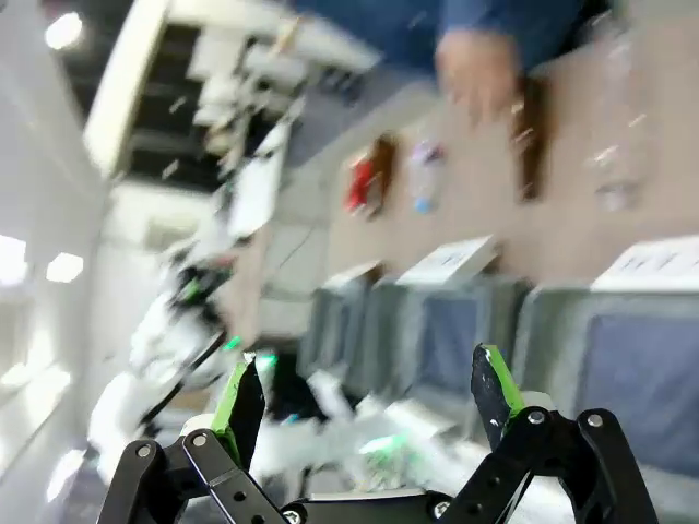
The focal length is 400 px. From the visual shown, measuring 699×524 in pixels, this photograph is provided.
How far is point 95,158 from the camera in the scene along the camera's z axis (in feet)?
13.038

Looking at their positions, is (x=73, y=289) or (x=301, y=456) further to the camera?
(x=73, y=289)

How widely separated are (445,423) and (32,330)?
11.555ft

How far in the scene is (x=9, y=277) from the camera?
2156 millimetres

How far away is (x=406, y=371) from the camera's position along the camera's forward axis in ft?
2.394

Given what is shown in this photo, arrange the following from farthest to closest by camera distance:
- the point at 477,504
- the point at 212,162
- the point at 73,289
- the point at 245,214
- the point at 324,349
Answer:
1. the point at 212,162
2. the point at 73,289
3. the point at 245,214
4. the point at 324,349
5. the point at 477,504

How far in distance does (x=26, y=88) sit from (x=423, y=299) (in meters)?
3.046

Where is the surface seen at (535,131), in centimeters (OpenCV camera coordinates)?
(27.2, -20.3, 52.0)

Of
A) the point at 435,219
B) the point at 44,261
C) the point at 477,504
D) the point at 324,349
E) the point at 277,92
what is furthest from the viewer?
the point at 277,92

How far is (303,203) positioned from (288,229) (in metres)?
0.304

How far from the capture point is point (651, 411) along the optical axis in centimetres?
32.7

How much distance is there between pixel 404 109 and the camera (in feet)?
8.634

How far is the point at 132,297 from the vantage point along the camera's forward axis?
15.560ft

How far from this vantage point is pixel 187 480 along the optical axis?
97 millimetres

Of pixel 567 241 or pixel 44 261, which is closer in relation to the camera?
pixel 567 241

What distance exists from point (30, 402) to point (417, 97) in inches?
153.60

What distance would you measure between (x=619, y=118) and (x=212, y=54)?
184.40 inches

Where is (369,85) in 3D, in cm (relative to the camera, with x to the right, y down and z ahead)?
(16.9, -159.5, 320.7)

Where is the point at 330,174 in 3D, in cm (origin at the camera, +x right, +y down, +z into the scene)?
(-18.7, -91.2, 372.4)

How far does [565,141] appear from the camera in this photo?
485 mm

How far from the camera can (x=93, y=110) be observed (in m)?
3.731

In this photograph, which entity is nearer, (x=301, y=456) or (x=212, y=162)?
(x=301, y=456)

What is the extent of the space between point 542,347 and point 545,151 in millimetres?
286
